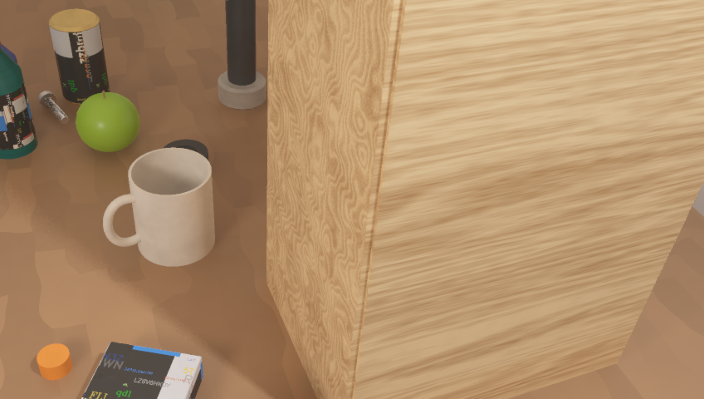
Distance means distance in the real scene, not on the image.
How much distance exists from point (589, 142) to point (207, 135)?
630 mm

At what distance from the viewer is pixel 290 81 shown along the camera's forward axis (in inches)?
23.61

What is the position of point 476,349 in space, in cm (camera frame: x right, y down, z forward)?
(11.0, 13.1, 64.9)

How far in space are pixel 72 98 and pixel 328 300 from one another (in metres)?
0.63

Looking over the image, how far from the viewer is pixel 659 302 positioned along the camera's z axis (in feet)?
2.79

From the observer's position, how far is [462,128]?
47.4 centimetres

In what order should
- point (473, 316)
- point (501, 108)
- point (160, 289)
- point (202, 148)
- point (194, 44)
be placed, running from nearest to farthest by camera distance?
point (501, 108) < point (473, 316) < point (160, 289) < point (202, 148) < point (194, 44)

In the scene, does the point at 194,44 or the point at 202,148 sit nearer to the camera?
the point at 202,148

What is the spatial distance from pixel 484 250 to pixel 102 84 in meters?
0.71

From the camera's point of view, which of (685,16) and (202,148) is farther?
(202,148)

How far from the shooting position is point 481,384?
2.265 feet

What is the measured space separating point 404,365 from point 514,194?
0.18 meters

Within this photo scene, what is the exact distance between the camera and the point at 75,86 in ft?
3.44

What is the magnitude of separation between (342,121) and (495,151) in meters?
0.11

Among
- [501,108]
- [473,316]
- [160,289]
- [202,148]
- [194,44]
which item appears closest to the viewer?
[501,108]

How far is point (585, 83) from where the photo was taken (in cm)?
49.3

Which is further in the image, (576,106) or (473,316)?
(473,316)

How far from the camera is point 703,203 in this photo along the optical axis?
3.207 feet

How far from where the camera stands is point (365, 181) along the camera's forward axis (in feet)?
1.60

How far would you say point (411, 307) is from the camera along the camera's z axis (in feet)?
1.88

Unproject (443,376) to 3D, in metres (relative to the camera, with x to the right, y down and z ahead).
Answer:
(0.081, 0.156, 0.654)

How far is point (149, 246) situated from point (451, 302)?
15.15 inches

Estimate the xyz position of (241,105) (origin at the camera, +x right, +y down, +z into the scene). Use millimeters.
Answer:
(-163, -138, 1084)
